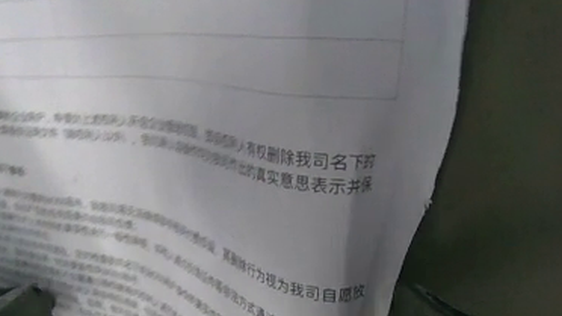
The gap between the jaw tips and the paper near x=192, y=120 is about 5 centimeters.
